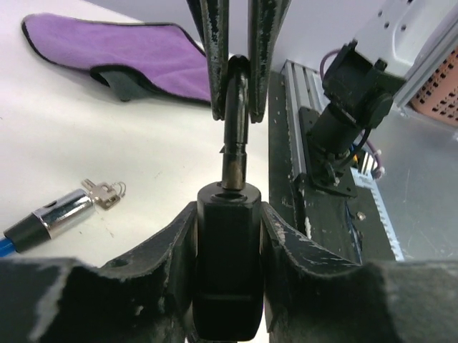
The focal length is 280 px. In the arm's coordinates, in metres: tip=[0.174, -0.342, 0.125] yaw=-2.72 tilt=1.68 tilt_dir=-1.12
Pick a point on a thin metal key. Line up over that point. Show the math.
Thin metal key: pixel (104, 193)
Going straight down, the gripper lands at: (189, 295)
Gap right in the image ≈ -0.090 m
Gap up in the image ≈ 0.074 m
Image right, in the arm's axes = (cos(yaw), sin(yaw)) = (cos(-2.72), sin(-2.72)) = (-0.912, -0.409)
Image up, in the arm's axes = (-sin(yaw), cos(yaw)) = (0.409, -0.912)
Move = gap right × image right + gap up × image up = -0.090 × (-0.912, -0.409) + 0.074 × (0.409, -0.912) = (0.112, -0.031) m
New position = tip + move = (0.174, -0.342) + (0.112, -0.031) = (0.286, -0.373) m
Length of the move = √(0.112² + (-0.031)²) = 0.116 m
Lined up to begin with (within 0.02 m)? 0.116 ≥ 0.02, so no
